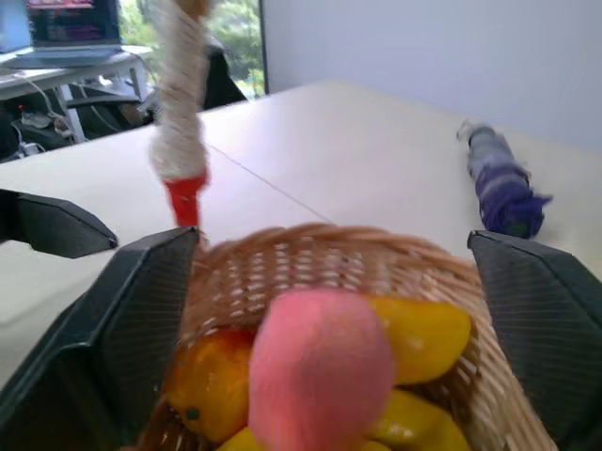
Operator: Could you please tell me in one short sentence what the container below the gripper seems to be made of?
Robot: It seems to be made of woven wicker.
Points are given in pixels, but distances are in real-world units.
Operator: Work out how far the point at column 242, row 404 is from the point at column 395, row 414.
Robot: 7.2 centimeters
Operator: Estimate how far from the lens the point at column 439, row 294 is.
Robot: 20.4 centimeters
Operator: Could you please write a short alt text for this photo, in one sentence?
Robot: A gripper reaches over a basket of colorful fruit on a white table.
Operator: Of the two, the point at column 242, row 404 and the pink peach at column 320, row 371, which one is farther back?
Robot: the point at column 242, row 404
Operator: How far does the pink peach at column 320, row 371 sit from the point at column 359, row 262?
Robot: 8.7 centimeters
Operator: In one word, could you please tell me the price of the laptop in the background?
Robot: Unknown
